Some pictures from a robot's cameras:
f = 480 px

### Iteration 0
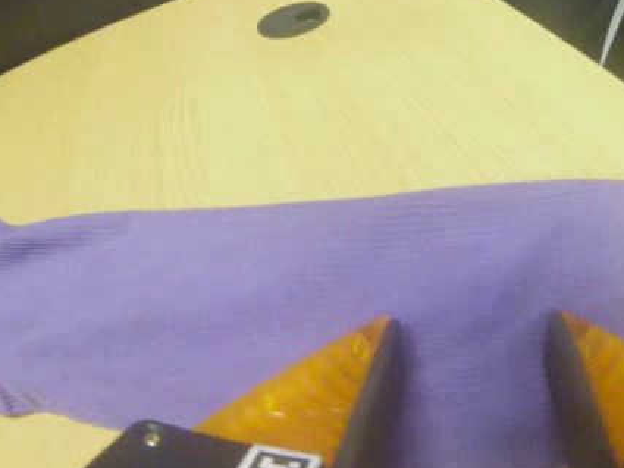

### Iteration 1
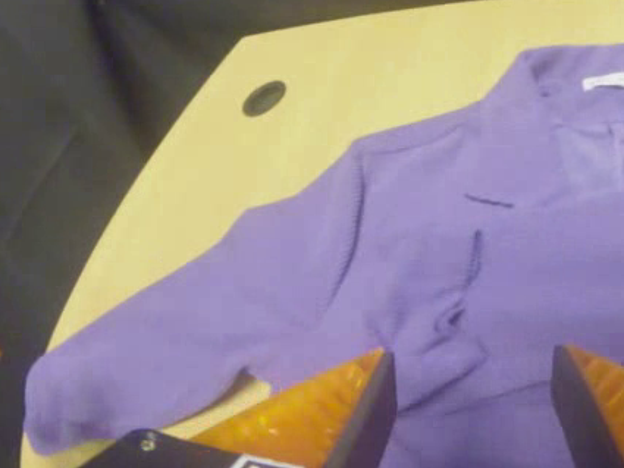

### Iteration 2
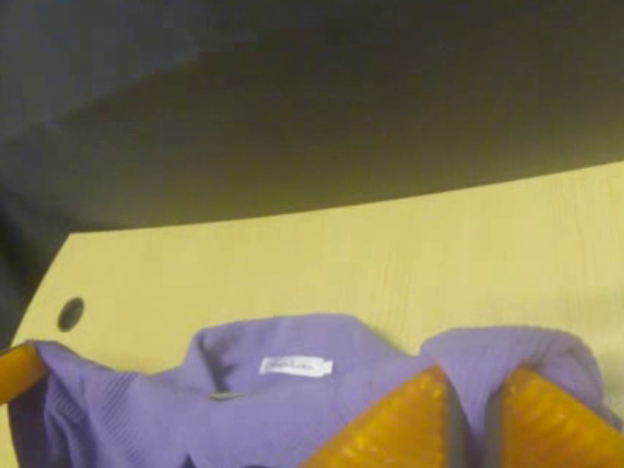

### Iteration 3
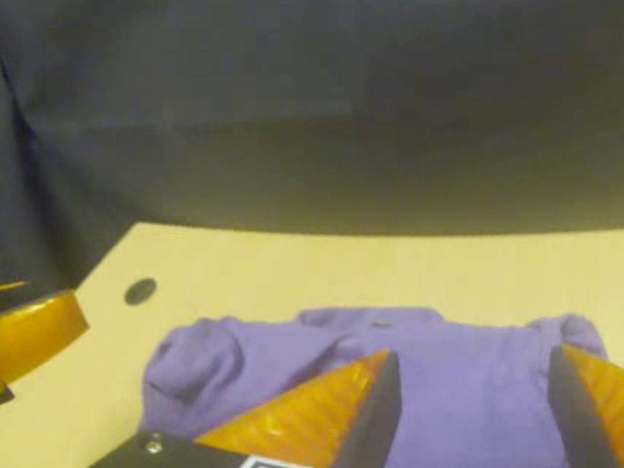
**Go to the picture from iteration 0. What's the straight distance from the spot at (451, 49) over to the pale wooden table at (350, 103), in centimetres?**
6.6

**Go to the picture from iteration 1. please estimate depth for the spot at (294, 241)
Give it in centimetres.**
34.6

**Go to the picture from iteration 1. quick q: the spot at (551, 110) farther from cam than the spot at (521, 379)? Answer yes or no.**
Yes.

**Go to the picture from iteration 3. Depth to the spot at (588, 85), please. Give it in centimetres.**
18.6

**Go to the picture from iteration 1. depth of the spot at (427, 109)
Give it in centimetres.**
37.0

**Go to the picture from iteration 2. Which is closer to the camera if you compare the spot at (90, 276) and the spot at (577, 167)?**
spot at (577, 167)

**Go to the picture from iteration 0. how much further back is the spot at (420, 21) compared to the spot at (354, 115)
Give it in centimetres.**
3.7

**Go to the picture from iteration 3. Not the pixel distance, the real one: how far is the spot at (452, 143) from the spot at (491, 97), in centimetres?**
4.1

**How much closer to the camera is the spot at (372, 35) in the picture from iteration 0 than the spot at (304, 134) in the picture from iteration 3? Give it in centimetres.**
5.2

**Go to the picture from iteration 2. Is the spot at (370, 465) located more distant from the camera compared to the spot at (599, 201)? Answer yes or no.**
No.

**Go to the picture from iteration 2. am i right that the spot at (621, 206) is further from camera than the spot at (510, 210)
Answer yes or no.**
No.

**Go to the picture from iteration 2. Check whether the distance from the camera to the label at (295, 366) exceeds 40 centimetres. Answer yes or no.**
No.

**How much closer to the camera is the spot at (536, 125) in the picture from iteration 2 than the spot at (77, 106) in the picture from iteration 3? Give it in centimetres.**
12.8

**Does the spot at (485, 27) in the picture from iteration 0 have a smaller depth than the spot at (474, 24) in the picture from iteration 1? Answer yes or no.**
Yes.

